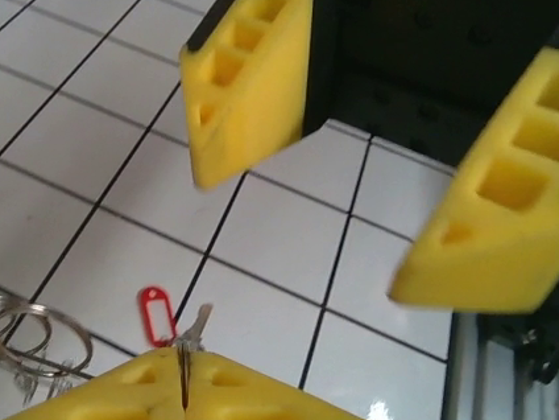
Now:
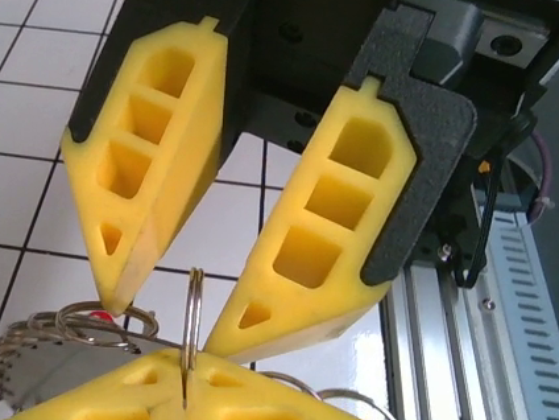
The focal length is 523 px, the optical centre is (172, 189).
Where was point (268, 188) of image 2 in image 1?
[355, 217]
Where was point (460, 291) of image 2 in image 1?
[536, 384]
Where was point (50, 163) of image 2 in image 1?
[142, 130]
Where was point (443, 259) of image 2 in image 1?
[525, 343]
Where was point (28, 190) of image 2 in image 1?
[114, 150]
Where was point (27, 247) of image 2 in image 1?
[100, 204]
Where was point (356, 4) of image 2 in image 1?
moved
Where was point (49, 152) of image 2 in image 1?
[144, 118]
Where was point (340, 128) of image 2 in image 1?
moved
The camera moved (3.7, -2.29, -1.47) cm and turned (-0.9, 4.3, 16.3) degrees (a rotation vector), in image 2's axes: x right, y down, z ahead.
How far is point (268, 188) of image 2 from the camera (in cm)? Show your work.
Match in image 1: (355, 217)
Lens distortion: small
Without the rotation = (355, 217) rotated by (0.9, -4.3, -16.3) degrees = (312, 163)
Disparity in x = 312 - 268 = 44 px
Pixels from centre = 312 - 172 = 140 px
Depth = (focal length × move right - pixels from centre × move ahead) / disparity = (523 × 3.7 - 140 × (-1.47)) / 44 = (1935.1 - (-205.8)) / 44 = 2140.9 / 44 = 48.7 cm
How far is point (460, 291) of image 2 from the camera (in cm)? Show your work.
Match in image 1: (536, 384)
Lens distortion: small
Without the rotation = (536, 384) rotated by (0.9, -4.3, -16.3) degrees = (516, 267)
Disparity in x = 516 - 460 = 56 px
Pixels from centre = 516 - 172 = 344 px
Depth = (focal length × move right - pixels from centre × move ahead) / disparity = (523 × 3.7 - 344 × (-1.47)) / 56 = (1935.1 - (-505.68)) / 56 = 2440.78 / 56 = 43.6 cm
